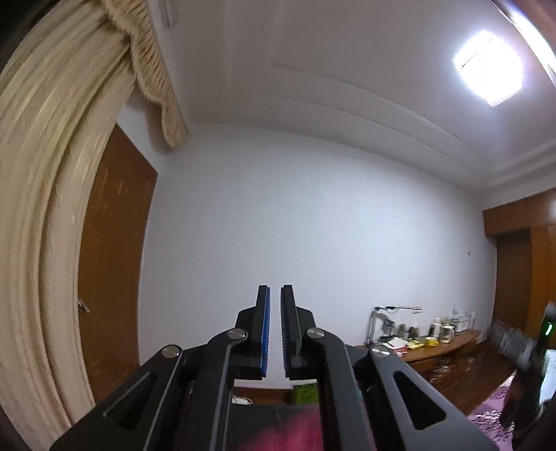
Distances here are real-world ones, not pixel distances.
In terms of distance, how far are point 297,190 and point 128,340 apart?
2.130 m

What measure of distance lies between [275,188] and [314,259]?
0.747m

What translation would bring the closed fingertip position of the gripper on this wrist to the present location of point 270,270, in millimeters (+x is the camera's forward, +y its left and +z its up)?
(1721, 38, -269)

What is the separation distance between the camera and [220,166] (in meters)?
1.958

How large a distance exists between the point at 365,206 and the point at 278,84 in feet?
4.818

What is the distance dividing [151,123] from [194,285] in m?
1.491

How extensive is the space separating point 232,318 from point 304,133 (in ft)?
6.492

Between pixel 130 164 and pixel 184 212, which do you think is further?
pixel 184 212

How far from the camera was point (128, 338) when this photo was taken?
1.414 meters

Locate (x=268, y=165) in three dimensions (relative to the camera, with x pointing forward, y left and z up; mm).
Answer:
(2017, 63, 681)

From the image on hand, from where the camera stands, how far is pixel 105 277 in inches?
45.81

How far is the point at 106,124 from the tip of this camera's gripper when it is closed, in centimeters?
126.2

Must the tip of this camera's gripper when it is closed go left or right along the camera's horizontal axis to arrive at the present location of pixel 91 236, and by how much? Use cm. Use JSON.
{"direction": "left", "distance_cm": 115.7}

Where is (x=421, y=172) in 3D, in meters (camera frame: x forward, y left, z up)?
(2.311, -1.979, 0.849)

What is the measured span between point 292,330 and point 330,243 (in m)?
1.941

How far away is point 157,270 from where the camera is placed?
5.655 ft

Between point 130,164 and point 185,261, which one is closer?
point 130,164

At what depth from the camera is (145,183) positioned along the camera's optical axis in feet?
5.358

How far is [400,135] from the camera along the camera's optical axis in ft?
6.091

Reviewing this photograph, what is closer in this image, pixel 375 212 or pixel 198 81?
pixel 198 81

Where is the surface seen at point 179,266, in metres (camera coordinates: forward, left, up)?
(1.758, 0.842, -0.279)

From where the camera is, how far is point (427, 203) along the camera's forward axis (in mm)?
2228

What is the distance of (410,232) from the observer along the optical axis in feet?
6.913

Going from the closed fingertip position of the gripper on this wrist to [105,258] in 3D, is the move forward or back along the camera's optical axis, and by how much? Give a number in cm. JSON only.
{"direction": "forward", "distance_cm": 102.1}

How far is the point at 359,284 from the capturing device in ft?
6.296
